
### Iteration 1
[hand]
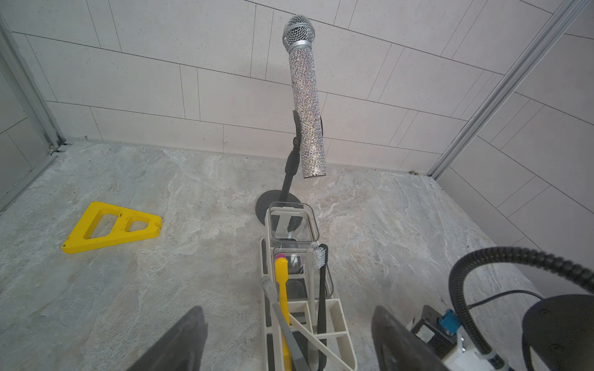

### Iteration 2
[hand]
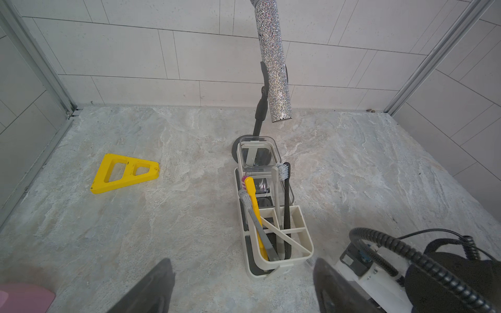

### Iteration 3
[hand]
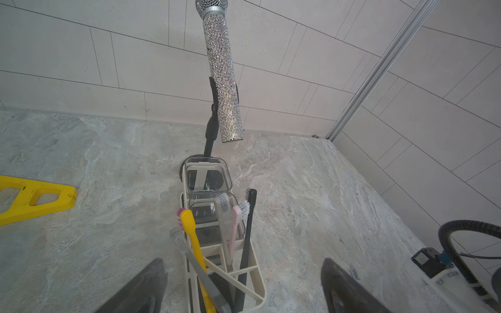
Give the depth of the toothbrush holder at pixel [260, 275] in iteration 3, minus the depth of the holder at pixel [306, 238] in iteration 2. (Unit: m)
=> -0.040 metres.
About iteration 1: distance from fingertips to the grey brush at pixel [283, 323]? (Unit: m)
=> Approx. 0.138 metres.
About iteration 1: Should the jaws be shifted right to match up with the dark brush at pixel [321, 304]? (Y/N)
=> Y.
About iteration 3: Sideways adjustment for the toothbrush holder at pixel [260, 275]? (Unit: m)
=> 0.020 metres right.
